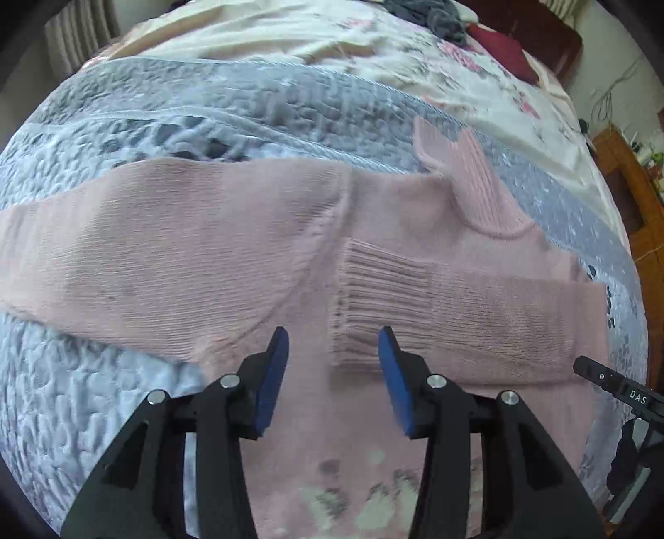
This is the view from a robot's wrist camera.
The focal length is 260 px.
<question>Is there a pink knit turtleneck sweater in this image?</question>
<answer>yes</answer>
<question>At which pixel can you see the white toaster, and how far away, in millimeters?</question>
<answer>no white toaster in view</answer>
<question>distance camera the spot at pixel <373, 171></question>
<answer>~222 mm</answer>
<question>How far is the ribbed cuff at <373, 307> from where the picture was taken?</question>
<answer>~175 mm</answer>
